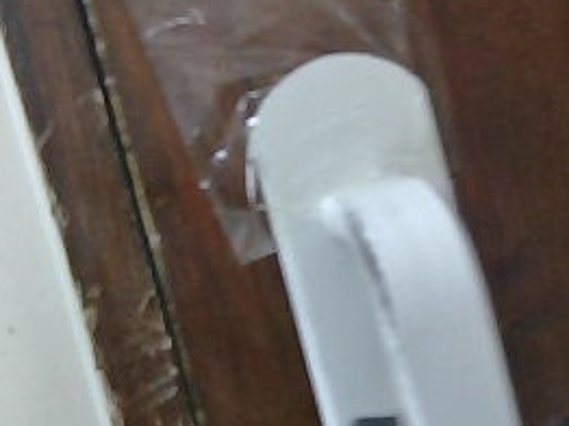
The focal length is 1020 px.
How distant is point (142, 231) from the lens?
0.167 meters

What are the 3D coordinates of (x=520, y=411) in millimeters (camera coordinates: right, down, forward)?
(41, 35, 174)

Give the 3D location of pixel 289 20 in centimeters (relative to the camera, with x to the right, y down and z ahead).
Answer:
(0.1, -3.1, 16.6)

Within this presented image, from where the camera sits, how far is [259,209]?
16.5 centimetres

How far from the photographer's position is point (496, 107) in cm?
17.1

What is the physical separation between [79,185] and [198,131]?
0.021 meters

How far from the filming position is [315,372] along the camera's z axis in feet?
0.538

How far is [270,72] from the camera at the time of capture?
165 mm

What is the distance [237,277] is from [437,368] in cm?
4.3

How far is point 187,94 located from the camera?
16.3 cm

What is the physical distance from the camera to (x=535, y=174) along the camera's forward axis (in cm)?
17.2

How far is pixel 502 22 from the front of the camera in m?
0.171

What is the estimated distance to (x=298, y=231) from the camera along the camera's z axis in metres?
0.163

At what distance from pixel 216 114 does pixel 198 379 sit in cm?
4.2

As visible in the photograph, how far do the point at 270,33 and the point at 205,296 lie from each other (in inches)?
1.72

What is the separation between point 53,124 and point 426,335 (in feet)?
0.229

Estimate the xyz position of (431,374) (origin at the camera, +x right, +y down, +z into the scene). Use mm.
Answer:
(20, 22, 136)
